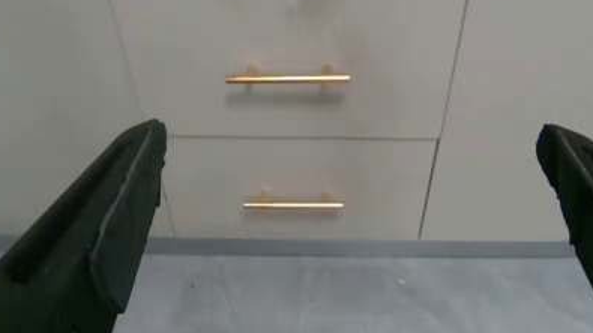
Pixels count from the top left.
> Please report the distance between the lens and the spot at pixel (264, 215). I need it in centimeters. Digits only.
88
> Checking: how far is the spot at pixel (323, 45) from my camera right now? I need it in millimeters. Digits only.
627
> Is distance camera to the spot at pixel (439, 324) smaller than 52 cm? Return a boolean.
False
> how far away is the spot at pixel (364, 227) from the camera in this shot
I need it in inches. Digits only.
35
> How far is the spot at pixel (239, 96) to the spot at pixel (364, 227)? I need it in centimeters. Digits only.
36
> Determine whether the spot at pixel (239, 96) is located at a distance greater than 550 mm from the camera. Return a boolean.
True
